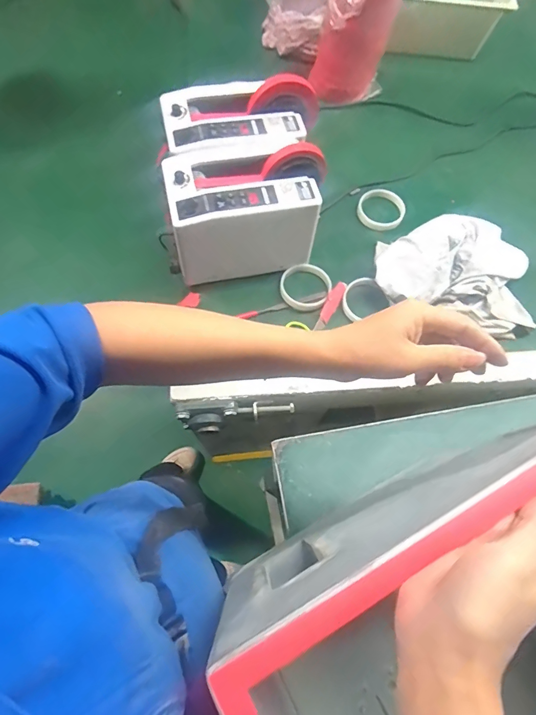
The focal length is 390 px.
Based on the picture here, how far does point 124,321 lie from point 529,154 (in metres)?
0.898

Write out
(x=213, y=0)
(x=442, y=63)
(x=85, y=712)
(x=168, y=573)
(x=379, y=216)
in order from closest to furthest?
(x=85, y=712)
(x=168, y=573)
(x=379, y=216)
(x=442, y=63)
(x=213, y=0)

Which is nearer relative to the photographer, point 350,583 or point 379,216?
point 350,583

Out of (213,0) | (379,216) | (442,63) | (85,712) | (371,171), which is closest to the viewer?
(85,712)

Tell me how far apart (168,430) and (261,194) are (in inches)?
36.79

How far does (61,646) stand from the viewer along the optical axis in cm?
18.0

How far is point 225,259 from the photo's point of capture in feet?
2.012

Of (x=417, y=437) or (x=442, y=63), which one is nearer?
(x=417, y=437)

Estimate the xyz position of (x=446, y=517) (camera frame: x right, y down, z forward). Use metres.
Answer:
(0.110, 0.099, 0.241)

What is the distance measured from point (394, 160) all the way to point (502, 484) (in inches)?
30.00

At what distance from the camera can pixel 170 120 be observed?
0.602 m

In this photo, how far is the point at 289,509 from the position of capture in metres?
0.534

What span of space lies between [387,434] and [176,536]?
32.8 cm

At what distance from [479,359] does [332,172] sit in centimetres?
65.5

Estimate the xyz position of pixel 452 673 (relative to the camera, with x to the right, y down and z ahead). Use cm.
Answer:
(8.2, 14.1, 17.4)

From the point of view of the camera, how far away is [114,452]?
1267 mm

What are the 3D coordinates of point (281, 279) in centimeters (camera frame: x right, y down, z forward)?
(2.3, -13.0, 65.2)

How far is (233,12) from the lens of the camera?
3.348 feet

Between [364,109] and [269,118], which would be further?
[364,109]

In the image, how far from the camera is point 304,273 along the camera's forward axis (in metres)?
0.660

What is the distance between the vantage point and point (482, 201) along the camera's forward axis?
0.737 metres

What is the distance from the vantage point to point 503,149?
0.803 meters

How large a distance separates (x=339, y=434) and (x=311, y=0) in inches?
37.20
